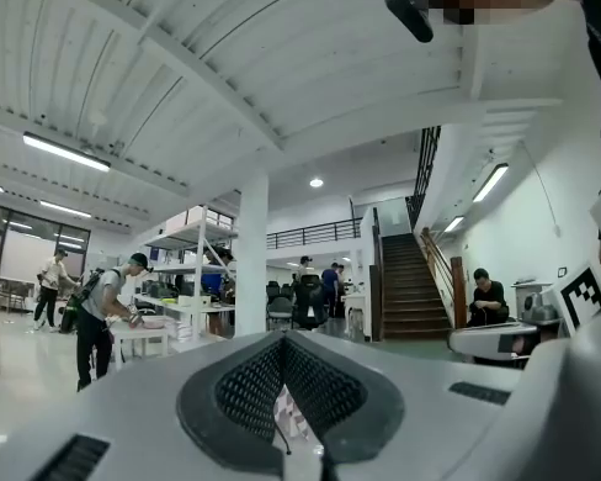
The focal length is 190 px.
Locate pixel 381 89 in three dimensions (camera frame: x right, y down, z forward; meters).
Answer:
(0.774, -1.382, 1.389)

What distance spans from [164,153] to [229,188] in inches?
40.35

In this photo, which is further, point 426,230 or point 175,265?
point 426,230

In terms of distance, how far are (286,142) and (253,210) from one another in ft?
2.869

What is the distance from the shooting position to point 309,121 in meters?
1.786

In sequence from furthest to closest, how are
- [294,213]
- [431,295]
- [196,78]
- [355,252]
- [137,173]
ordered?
[294,213] → [355,252] → [431,295] → [137,173] → [196,78]

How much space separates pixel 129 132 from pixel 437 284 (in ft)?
19.236

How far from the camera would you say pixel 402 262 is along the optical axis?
4958 mm

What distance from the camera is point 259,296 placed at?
184.8 cm

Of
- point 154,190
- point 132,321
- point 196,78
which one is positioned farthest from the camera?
point 154,190

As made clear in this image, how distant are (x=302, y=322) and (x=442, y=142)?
10.805 feet

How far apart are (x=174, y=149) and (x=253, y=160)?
1.061m

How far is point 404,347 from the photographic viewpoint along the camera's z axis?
2408 mm

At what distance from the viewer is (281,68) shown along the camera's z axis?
3.905 feet

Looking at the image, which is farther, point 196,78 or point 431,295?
point 431,295

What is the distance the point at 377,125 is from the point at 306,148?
75.9 cm

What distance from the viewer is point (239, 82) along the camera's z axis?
126.1 cm

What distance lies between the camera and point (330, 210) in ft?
25.693

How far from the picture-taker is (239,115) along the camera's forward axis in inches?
55.15

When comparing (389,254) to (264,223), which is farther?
(389,254)

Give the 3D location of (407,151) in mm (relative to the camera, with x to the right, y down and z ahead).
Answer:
(3903, -3202, 5979)

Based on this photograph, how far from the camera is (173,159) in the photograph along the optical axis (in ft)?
6.915

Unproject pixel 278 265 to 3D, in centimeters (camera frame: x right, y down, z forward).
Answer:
(-94.8, 112.5, 812.9)
